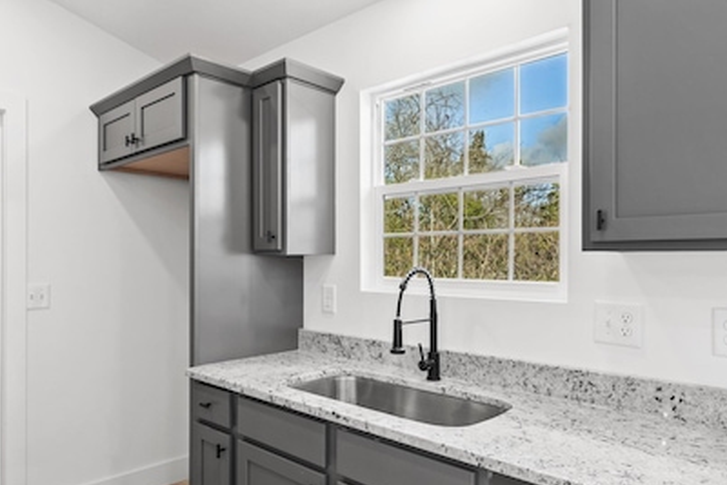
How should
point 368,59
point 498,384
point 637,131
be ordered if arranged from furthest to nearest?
point 368,59
point 498,384
point 637,131

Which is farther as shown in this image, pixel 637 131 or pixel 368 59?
pixel 368 59

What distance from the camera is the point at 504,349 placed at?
201 centimetres

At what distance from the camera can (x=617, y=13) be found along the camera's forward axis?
1510mm

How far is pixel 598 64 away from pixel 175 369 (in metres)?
2.75

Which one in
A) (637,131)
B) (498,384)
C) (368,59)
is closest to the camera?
(637,131)

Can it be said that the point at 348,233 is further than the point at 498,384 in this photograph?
Yes

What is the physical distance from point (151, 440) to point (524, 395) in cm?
226

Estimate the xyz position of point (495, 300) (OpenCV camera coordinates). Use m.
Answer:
(0.47, 0.22, 2.04)

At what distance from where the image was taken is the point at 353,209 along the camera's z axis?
2539mm

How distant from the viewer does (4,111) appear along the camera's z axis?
2.55 meters

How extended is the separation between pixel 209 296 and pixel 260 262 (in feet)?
1.05

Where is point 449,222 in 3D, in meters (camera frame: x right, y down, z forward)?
(0.35, -0.08, 2.34)

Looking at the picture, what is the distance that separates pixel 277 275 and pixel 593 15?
1666 mm

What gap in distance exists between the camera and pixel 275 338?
2.60 metres

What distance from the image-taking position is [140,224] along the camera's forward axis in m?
3.08

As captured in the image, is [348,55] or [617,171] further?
[348,55]

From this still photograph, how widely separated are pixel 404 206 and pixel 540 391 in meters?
0.99

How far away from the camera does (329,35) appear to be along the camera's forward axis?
2.68 metres

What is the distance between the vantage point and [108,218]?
2.93 meters

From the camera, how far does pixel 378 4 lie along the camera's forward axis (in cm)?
247

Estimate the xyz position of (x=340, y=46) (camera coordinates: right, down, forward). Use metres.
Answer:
(-0.12, -0.92, 2.63)

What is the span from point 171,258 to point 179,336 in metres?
0.48
